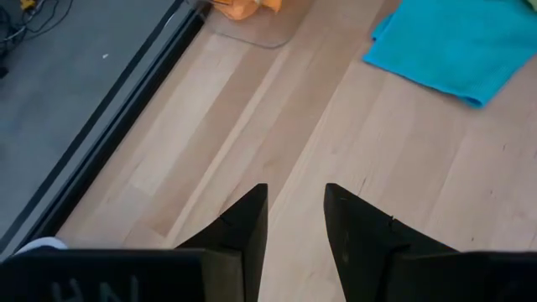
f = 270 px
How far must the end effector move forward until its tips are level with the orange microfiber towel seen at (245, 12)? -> 13.0 inches.
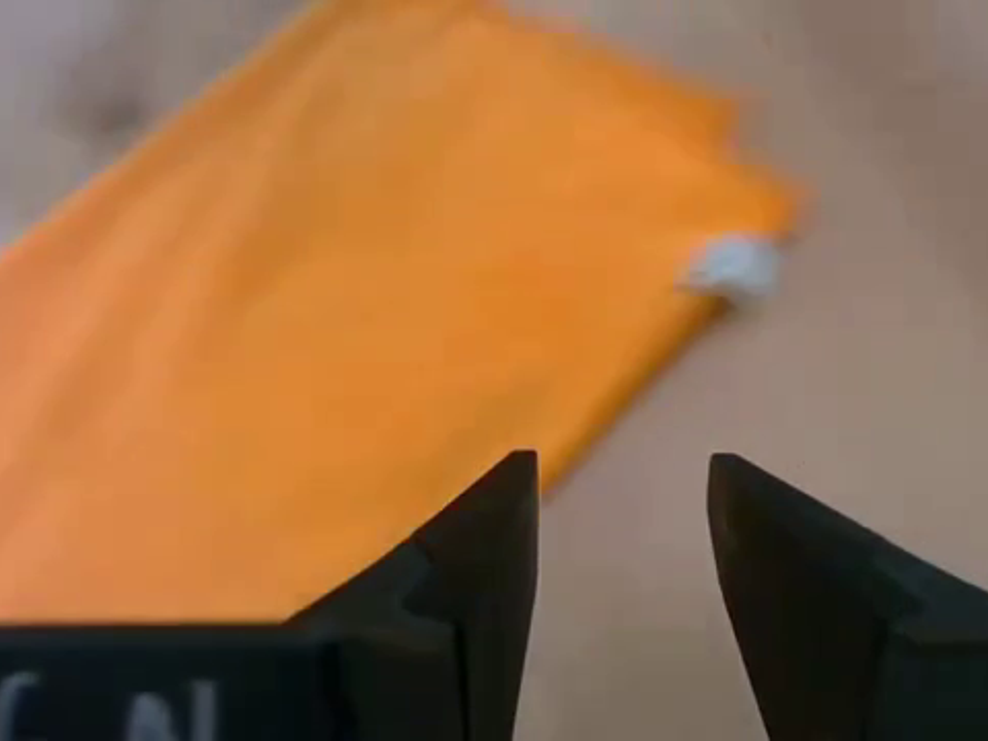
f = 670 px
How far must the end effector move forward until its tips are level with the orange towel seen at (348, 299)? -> 4.5 inches.
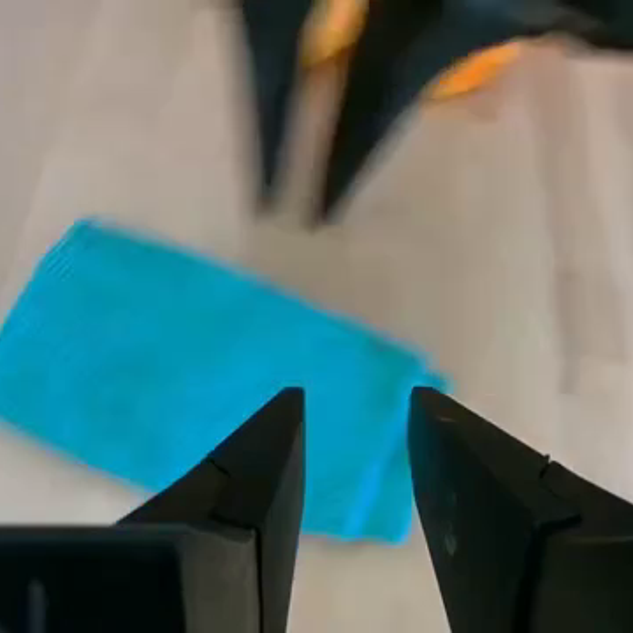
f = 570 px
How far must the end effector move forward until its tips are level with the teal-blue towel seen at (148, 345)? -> 4.2 inches.
